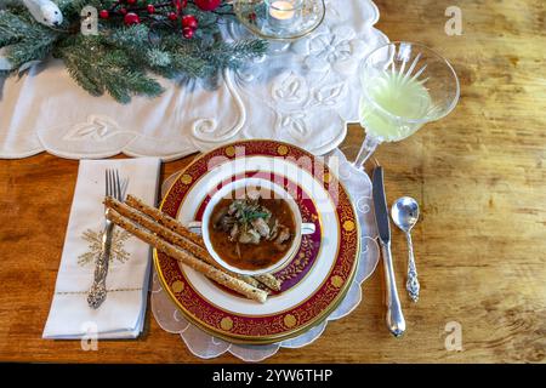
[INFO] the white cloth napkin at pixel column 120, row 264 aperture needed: 11.7 cm
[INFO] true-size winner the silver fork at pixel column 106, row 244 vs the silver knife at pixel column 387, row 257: the silver knife
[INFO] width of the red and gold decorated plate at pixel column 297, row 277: 27.1 cm
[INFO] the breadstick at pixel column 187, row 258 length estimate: 23.9 cm
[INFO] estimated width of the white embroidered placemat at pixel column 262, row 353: 30.0 cm
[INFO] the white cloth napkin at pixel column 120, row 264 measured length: 24.6 cm
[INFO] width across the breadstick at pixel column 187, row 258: 1.4 cm
